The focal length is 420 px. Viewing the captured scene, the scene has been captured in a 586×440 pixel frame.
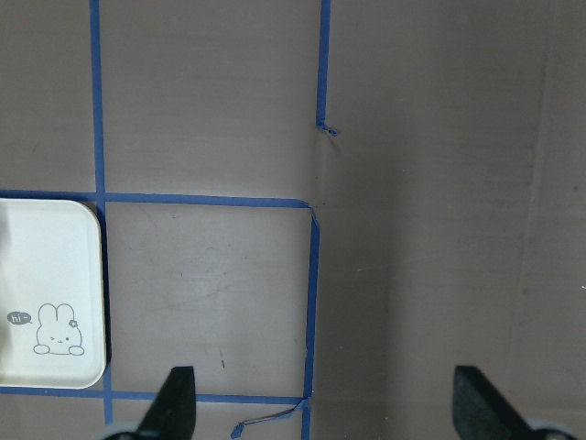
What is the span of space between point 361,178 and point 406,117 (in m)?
0.081

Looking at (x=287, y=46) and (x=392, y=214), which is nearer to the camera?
(x=287, y=46)

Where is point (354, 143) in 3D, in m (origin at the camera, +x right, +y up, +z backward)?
(0.065, 0.085, -0.462)

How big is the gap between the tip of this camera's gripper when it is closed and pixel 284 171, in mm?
328

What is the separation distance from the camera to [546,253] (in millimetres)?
483

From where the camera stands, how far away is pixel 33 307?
490mm

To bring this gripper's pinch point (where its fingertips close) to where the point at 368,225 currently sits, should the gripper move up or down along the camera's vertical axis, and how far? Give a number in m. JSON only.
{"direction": "up", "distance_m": 0.053}

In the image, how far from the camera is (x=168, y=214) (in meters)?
0.475

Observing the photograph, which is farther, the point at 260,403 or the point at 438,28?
the point at 260,403

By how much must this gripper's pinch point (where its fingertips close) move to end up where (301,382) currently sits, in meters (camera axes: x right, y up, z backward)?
(-0.005, -0.135, -0.347)

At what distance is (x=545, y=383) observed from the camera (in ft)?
1.668

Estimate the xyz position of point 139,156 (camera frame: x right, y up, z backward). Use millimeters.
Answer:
(-170, 72, -464)

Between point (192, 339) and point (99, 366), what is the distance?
11.5cm

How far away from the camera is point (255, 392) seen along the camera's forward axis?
0.510 metres

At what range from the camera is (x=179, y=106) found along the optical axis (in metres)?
0.456

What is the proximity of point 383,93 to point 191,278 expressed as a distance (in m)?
0.295

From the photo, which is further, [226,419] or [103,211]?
[226,419]

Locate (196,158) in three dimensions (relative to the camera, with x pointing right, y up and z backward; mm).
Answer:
(-108, 70, -465)

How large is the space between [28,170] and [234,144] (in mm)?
229

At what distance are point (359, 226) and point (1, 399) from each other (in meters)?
0.477

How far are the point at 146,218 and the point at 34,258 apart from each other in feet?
0.451

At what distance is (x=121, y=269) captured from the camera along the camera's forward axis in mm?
485

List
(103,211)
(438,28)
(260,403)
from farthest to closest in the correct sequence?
1. (260,403)
2. (103,211)
3. (438,28)

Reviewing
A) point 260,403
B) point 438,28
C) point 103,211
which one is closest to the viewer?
point 438,28

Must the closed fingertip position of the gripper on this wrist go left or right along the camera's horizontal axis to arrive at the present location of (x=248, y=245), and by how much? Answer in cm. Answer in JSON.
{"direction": "left", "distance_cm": 6.5}

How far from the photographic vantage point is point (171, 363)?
504mm

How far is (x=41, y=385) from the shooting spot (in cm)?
50.5
